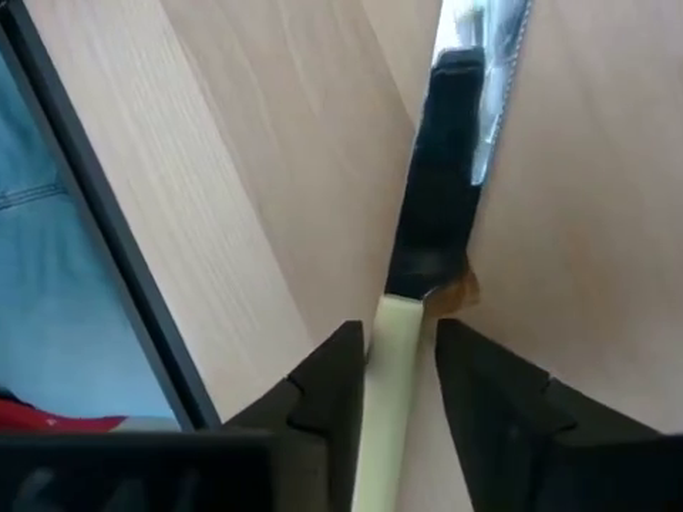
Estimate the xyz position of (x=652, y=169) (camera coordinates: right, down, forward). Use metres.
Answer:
(0.051, -0.014, 0.073)

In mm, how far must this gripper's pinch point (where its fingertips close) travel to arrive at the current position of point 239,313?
39

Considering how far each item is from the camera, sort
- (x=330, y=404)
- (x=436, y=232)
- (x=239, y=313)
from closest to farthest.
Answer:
(x=330, y=404) < (x=436, y=232) < (x=239, y=313)

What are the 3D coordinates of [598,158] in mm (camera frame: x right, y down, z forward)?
(42, -16, 73)

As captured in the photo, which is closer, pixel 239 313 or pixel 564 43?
pixel 564 43

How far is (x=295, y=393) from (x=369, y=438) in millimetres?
33

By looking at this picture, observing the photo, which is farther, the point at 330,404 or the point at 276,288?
the point at 276,288

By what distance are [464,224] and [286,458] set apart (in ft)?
0.189

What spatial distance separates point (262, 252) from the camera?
10.4 cm

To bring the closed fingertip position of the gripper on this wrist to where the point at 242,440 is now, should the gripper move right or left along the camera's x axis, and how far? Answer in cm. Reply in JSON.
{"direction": "left", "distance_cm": 2.2}

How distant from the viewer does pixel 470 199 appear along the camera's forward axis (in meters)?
0.081

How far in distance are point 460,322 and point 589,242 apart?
3.0 cm

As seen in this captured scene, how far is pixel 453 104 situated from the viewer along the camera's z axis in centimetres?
7.9

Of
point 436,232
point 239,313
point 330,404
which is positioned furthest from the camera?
point 239,313

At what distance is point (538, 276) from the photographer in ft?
0.269

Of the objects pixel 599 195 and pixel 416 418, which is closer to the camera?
pixel 599 195

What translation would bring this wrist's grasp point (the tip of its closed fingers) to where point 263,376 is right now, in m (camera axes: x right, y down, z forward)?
(-0.033, 0.010, 0.002)

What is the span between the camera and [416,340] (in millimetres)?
90

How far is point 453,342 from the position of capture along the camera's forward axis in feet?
0.294

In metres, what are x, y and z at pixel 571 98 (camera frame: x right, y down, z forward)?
(0.037, -0.025, 0.072)

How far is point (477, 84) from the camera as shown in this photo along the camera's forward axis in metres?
0.077

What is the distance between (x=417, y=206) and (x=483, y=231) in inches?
0.50

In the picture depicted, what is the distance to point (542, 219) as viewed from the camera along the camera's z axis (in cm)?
7.7

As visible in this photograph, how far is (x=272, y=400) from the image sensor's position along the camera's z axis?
0.066 metres

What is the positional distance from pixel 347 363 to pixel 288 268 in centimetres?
3.0
